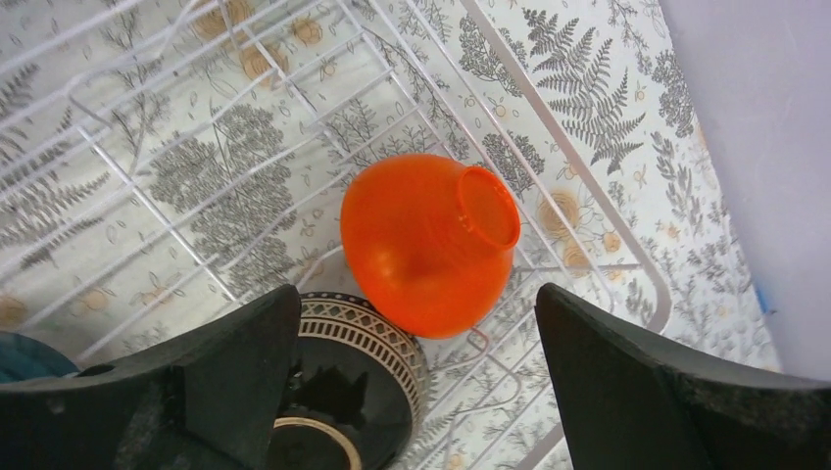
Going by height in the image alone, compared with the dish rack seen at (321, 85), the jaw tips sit lower.
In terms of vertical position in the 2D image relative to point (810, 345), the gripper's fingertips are further up.
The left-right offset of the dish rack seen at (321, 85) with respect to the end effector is 6.8 cm left.
